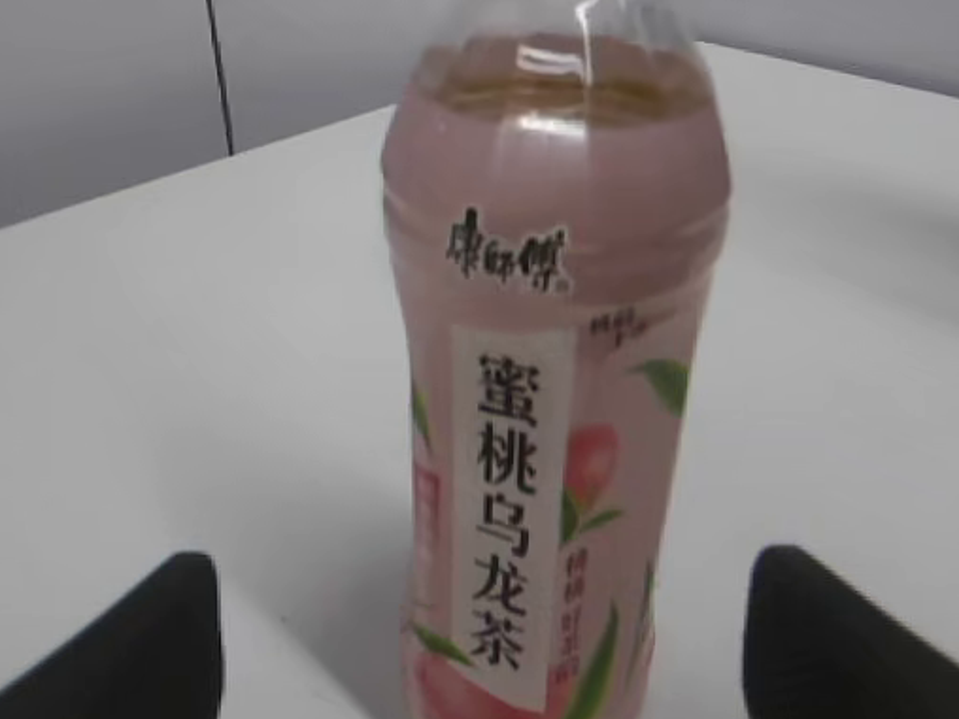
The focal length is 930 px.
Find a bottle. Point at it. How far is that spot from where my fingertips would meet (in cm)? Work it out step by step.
Where the fingertips would meet: pixel (483, 615), depth ≈ 12.0 cm
Bottle: pixel (557, 176), depth ≈ 14.2 cm
Ahead = object depth - fingertip depth = 14.2 - 12.0 = 2.2 cm
Right of the fingertips ≈ 1.2 cm
Down from the fingertips ≈ -6.1 cm
Total distance = √(ahead² + right² + down²) = √(2.2² + 1.2² + (-6.1)²) = 6.6 cm
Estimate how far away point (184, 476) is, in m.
0.335
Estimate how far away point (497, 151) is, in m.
0.144
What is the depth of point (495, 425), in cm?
16.9
